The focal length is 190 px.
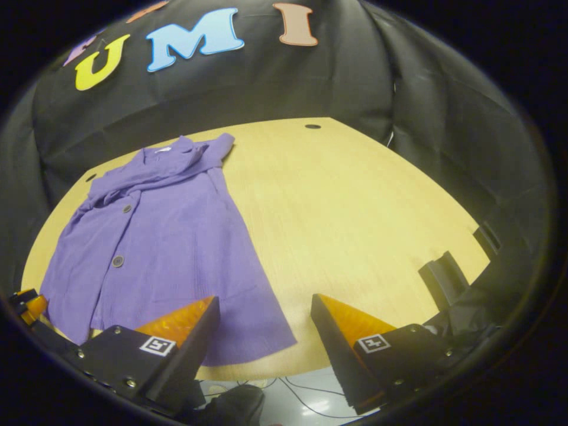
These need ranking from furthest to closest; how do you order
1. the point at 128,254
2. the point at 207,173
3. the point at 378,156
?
the point at 378,156, the point at 207,173, the point at 128,254

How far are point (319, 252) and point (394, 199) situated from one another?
17.4 cm

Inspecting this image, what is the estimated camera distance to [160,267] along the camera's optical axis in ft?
0.580

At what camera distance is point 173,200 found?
276mm

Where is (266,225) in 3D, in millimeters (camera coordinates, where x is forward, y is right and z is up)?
(238, -22, -18)

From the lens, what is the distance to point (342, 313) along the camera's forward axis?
0.355 feet

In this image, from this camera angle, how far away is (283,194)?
28.8 centimetres

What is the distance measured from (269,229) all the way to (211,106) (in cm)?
59.1

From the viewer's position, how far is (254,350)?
0.120 m

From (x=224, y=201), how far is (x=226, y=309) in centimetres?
17.3

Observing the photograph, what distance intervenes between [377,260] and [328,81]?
736 millimetres

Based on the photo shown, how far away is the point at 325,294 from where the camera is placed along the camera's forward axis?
166mm

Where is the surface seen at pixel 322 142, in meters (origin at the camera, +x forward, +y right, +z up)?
(0.454, 0.102, 0.206)

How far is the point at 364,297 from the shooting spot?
0.160 meters

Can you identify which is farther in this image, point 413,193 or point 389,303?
point 413,193

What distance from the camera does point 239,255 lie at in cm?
19.7

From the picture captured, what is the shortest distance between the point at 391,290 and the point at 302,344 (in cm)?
10.9

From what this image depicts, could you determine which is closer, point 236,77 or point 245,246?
point 245,246

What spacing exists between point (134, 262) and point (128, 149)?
662 mm

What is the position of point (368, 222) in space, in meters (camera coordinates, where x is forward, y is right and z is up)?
(0.238, 0.115, -0.013)

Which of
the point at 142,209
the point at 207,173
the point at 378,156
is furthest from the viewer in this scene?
the point at 378,156

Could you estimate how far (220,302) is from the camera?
0.152 metres

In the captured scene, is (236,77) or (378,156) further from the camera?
(236,77)
